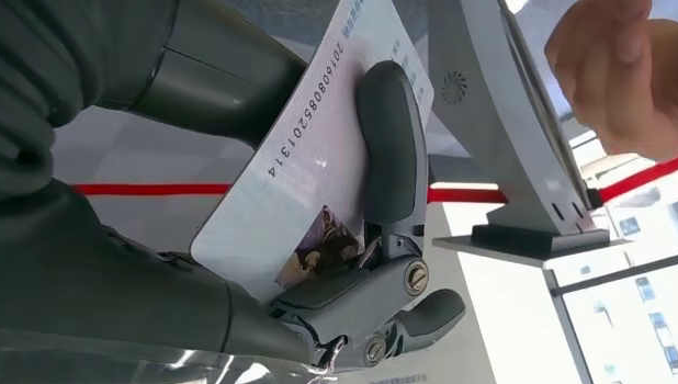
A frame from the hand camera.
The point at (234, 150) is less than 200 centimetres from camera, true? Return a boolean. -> false
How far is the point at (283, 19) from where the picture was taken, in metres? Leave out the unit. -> 1.666
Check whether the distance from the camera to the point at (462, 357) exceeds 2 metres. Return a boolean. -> true
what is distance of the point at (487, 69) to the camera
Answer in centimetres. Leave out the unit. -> 124.0
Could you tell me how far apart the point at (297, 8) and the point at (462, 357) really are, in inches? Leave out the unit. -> 93.0
